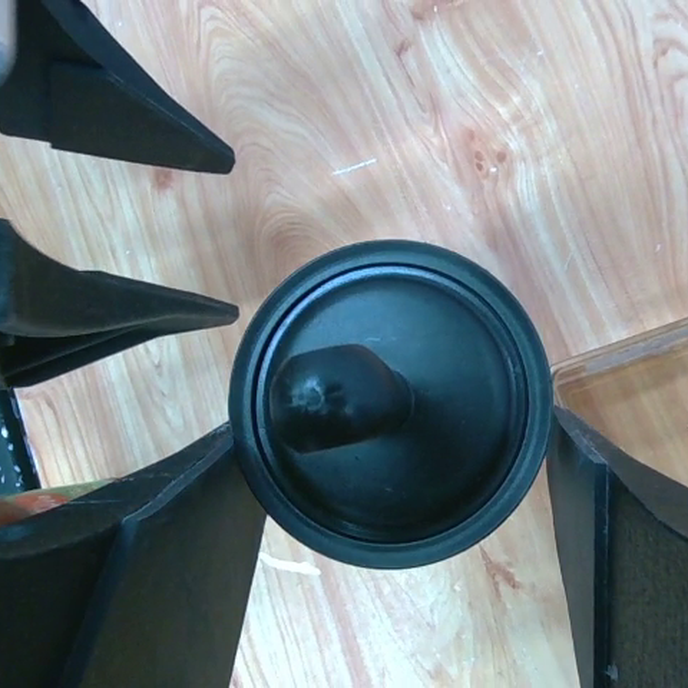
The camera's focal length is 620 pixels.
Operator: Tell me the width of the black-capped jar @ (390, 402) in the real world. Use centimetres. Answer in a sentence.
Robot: The black-capped jar @ (390, 402) measures 6 centimetres across.
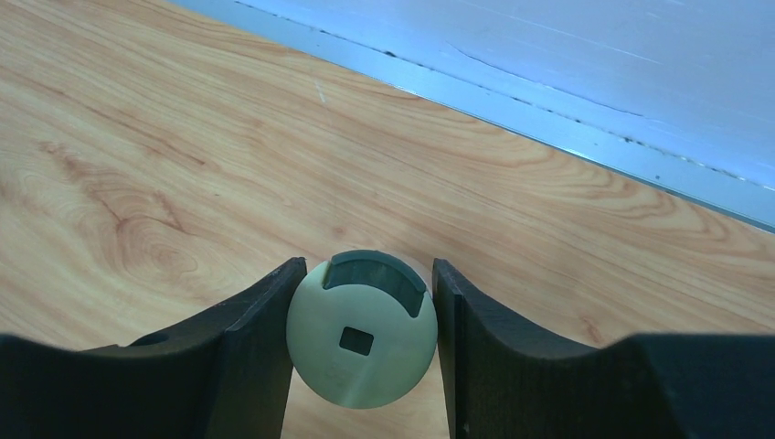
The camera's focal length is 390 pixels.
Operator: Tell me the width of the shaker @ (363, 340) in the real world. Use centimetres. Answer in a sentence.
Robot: The shaker @ (363, 340) measures 4 centimetres across.
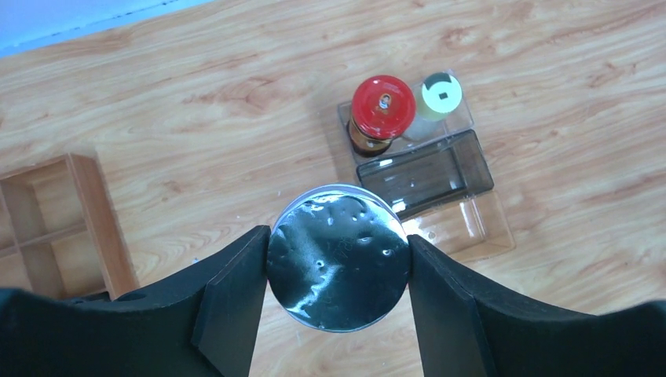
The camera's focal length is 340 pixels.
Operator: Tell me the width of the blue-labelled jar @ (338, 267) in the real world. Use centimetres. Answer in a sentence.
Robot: The blue-labelled jar @ (338, 267) measures 5 centimetres across.
